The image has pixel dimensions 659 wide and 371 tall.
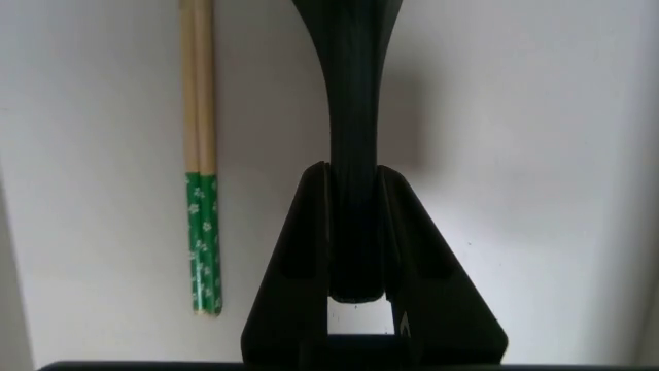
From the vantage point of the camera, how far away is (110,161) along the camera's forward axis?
15.6 centimetres

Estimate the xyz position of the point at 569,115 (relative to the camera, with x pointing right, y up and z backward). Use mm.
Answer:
(100, 29, -138)

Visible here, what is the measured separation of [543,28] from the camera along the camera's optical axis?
131 mm

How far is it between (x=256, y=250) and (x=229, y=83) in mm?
79

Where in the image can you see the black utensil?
(350, 113)

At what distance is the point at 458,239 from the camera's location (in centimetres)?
15.5

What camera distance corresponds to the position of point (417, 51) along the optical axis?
13.7 centimetres

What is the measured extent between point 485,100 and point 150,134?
148 mm

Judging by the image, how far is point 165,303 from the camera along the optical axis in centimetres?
17.1

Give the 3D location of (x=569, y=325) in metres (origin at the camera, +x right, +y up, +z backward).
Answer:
(0.117, -0.068, -0.162)

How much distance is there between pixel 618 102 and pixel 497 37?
0.06 metres

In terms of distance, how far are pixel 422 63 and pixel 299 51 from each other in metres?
0.05

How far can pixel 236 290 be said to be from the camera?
17.0 cm

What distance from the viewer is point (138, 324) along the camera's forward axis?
0.576ft

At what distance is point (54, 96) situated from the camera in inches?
5.91

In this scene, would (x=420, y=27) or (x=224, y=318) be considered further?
(x=224, y=318)
